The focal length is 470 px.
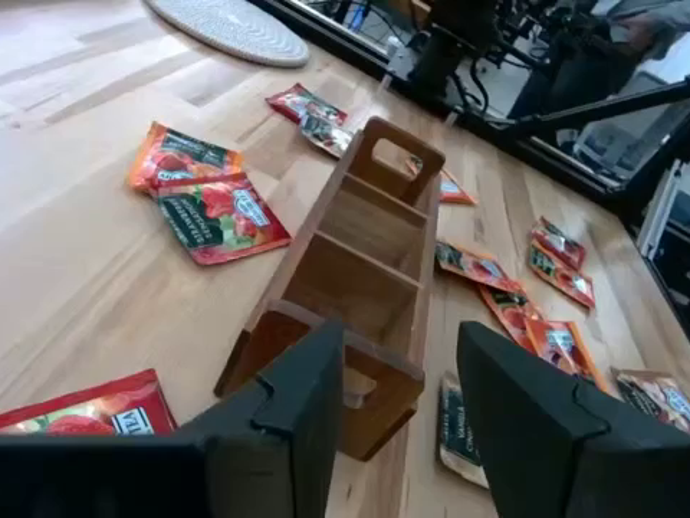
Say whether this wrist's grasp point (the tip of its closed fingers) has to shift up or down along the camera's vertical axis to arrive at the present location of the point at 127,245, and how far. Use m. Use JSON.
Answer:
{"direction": "up", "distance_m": 0.028}

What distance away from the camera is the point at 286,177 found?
14.69 inches

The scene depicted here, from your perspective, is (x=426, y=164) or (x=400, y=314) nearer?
(x=400, y=314)

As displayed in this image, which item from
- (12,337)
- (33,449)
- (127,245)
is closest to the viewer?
(33,449)

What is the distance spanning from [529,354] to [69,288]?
213mm

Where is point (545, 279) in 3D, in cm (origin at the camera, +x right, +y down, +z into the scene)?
(19.1, 2.0, 43.3)

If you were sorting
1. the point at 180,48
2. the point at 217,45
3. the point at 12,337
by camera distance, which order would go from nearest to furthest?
the point at 12,337, the point at 180,48, the point at 217,45

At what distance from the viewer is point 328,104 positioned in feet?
1.689

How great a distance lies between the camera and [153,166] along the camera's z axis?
30.3 cm

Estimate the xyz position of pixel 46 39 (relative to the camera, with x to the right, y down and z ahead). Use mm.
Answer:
(-229, -169, 368)

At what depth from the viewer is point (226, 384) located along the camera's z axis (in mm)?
205

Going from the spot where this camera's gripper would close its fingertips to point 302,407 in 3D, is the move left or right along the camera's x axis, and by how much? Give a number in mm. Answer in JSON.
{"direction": "left", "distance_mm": 21}

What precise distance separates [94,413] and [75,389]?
0.051 feet

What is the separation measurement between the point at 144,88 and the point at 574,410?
0.401 meters

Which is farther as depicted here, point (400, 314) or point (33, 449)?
point (400, 314)

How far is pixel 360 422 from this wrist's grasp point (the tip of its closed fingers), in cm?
10.0

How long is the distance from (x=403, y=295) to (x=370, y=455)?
79 millimetres

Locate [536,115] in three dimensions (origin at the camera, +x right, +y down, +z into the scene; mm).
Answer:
(281, -209, 666)

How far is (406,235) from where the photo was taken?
0.307m

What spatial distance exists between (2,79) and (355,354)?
304 mm

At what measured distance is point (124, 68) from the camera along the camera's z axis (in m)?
0.386

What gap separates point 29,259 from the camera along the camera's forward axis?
224mm

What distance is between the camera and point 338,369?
0.291 ft

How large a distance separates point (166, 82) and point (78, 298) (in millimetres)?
247

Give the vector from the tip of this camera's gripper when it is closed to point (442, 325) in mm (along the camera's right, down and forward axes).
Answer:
(52, 26, 212)

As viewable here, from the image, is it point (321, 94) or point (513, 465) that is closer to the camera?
point (513, 465)

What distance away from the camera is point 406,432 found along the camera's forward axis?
0.243 meters
